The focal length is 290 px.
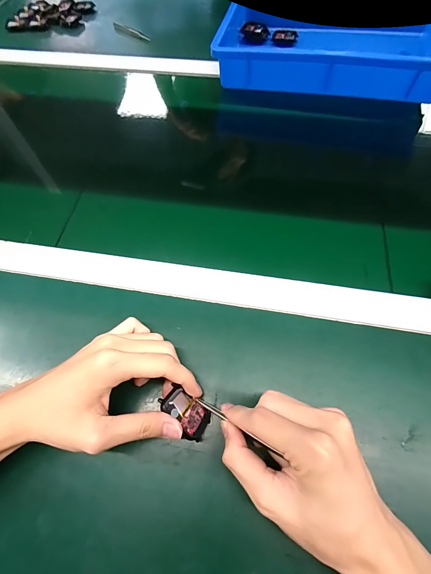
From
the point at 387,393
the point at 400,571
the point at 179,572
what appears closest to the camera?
the point at 400,571

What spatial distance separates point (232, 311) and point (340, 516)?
18.8 cm

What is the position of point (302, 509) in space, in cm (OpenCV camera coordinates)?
(5.8, 14.7, 19.0)

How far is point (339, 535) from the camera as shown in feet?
0.596

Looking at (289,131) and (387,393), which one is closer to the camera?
(387,393)

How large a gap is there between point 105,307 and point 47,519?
0.192 metres

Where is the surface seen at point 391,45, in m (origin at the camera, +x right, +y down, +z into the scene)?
(0.337, -0.461, 0.547)

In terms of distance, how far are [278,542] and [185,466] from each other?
0.093 m

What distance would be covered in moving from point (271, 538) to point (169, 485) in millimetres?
92

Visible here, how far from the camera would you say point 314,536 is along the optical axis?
0.186 m

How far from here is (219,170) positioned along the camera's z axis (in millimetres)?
920

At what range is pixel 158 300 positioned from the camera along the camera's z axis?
1.076ft

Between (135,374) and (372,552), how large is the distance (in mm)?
199

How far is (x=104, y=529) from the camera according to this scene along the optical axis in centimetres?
23.5

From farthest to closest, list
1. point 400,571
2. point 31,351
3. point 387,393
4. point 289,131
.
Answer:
point 289,131 > point 31,351 > point 387,393 > point 400,571

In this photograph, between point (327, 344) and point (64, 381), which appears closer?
point (64, 381)

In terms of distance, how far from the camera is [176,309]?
320 mm

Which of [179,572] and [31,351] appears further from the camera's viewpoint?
[31,351]

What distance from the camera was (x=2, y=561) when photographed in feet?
0.755

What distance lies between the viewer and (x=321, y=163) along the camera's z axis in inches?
36.06

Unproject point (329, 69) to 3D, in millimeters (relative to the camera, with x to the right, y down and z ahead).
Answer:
(171, -329, 432)

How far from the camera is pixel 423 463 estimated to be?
0.249 m

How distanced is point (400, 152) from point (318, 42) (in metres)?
0.415
